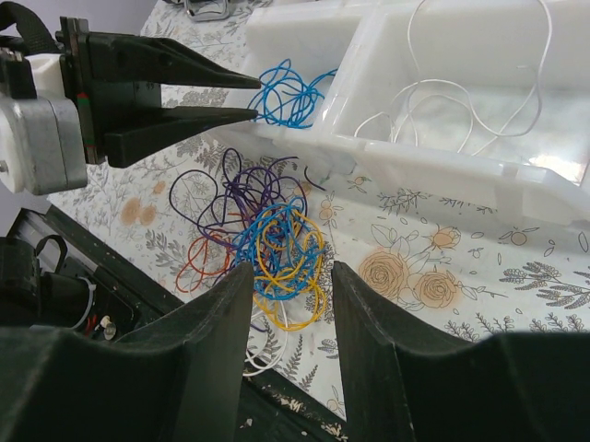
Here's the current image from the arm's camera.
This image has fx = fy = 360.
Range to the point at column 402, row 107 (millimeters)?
320 millimeters
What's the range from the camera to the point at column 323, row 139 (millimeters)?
254 millimeters
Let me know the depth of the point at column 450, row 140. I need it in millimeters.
289 millimeters
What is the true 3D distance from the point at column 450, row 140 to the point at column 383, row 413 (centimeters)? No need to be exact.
27 centimeters
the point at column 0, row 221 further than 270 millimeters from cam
yes
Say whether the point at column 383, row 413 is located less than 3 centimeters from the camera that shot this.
no
